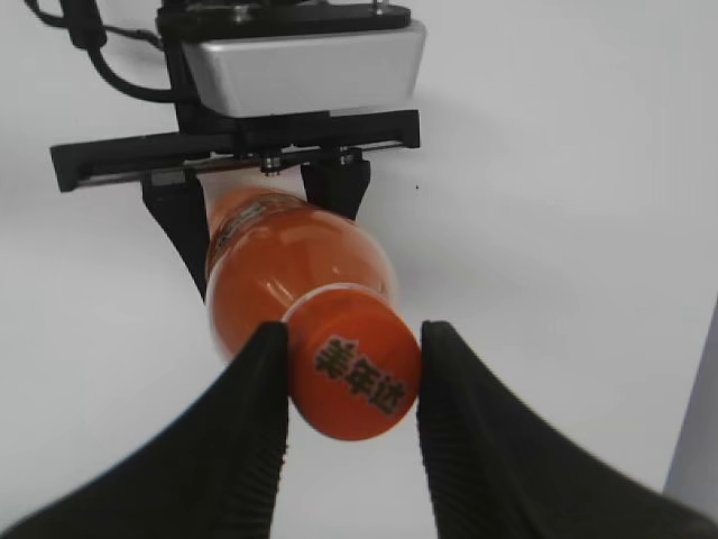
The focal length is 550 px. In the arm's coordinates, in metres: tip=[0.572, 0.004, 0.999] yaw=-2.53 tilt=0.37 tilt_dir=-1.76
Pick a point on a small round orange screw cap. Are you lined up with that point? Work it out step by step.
Small round orange screw cap: pixel (356, 376)
Where the gripper would land: (356, 364)
Offset right in the picture ≈ -0.002 m
Offset up in the picture ≈ 0.000 m
Picture right, in the arm's axes = (cos(yaw), sin(yaw)) = (cos(-2.53), sin(-2.53)) = (-0.819, -0.574)
Picture up, in the arm's axes = (-sin(yaw), cos(yaw)) = (0.574, -0.819)
Move = offset right × picture right + offset up × picture up = -0.002 × (-0.819, -0.574) + 0.000 × (0.574, -0.819) = (0.002, 0.001) m
Goal = tip + move = (0.572, 0.004) + (0.002, 0.001) = (0.574, 0.005) m
Length of the move = √(0.002² + 0.001²) = 0.002 m
Lined up (within 0.02 m)? 0.002 < 0.02, so yes
